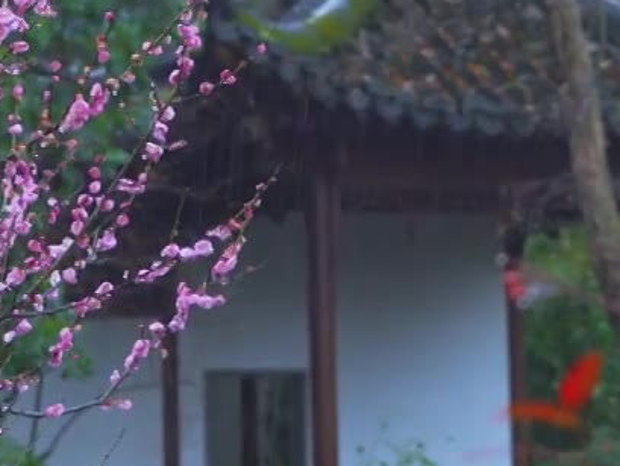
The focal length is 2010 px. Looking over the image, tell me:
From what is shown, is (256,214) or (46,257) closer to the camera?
(46,257)

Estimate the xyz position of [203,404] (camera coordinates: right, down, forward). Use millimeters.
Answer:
(-655, 1055, 12433)

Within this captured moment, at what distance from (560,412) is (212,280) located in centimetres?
376

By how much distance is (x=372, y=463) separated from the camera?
431 inches

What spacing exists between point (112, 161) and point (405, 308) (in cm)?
463

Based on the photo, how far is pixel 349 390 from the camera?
12423 millimetres

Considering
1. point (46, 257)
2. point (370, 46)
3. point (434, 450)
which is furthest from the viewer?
point (434, 450)

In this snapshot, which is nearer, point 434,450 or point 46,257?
point 46,257

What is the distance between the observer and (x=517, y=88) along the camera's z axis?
1056 cm

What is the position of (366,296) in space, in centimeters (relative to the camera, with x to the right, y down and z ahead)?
(34, 39, 1257)

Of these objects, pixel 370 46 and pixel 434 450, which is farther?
pixel 434 450

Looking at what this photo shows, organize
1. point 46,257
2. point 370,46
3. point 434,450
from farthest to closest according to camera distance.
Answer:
point 434,450 → point 370,46 → point 46,257

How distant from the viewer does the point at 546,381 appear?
16.0m

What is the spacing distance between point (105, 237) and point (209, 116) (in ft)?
16.8

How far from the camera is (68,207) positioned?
5.66 metres

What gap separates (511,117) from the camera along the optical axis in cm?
1043

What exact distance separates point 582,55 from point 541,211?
2.43 meters

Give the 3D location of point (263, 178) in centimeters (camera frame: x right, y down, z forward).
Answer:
(-25, -29, 1055)

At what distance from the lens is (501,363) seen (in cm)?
1280

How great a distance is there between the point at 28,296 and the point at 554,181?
6.89m

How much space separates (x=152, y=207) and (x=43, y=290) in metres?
6.46

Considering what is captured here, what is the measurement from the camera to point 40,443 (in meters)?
10.7

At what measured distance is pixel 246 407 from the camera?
41.8 ft
